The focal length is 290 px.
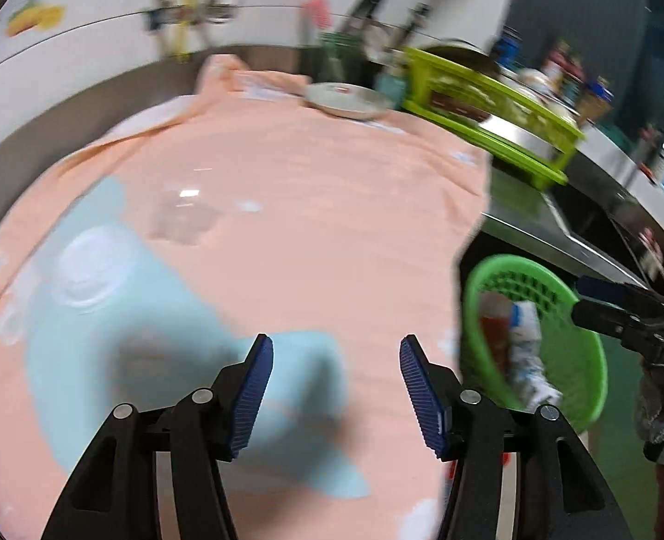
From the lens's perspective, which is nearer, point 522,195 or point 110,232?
point 110,232

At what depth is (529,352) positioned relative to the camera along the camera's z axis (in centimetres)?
31.1

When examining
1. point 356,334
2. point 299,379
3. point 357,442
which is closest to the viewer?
point 357,442

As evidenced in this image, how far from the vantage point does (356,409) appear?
0.163 meters

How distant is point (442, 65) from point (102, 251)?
22.54 inches

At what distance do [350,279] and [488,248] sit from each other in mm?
292

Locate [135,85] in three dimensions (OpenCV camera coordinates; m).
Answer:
(-0.322, -0.299, 0.305)

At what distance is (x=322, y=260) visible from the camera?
239 millimetres

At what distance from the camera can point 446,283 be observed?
24.9cm

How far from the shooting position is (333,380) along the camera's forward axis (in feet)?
0.571

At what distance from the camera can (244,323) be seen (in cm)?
19.0

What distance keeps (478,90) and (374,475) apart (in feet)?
1.915

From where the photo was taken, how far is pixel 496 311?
302mm

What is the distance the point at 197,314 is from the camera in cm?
18.7

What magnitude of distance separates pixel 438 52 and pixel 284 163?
0.396 m

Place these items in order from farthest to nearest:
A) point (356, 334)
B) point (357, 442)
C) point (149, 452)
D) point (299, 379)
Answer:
point (356, 334)
point (299, 379)
point (357, 442)
point (149, 452)

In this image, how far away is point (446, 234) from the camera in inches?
11.73

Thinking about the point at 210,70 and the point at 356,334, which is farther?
the point at 210,70

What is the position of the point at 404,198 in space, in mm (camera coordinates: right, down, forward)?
(86, -85, 324)

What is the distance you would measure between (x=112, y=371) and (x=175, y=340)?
0.184ft

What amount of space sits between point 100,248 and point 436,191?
1.299ft

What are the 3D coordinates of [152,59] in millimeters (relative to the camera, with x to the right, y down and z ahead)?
(-322, -371, 323)

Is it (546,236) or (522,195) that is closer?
(546,236)
